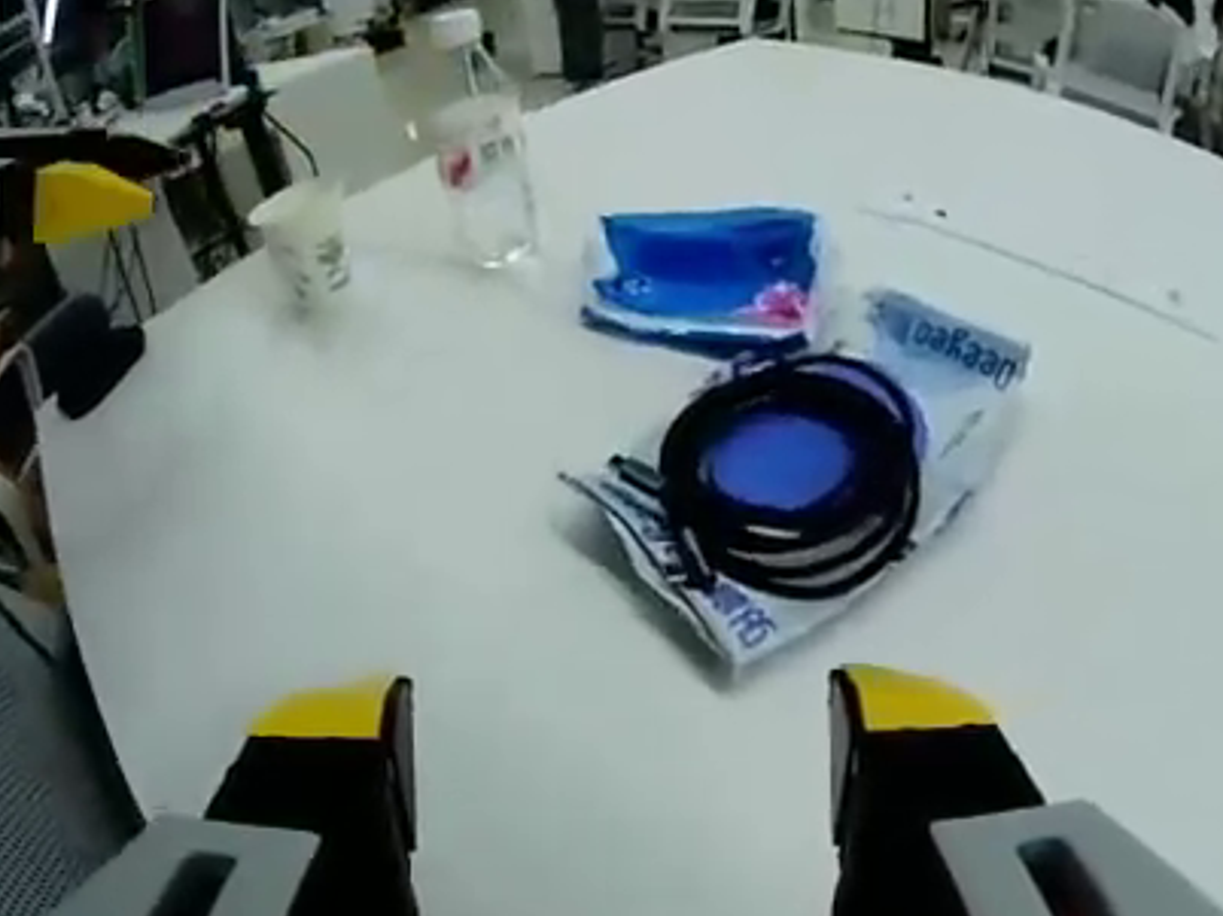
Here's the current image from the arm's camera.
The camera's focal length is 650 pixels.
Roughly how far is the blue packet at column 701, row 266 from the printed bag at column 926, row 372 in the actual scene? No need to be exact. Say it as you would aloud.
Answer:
One hundred thirty-eight millimetres.
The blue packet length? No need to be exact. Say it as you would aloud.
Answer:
One hundred twenty-eight millimetres.
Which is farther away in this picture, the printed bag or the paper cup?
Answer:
The paper cup.
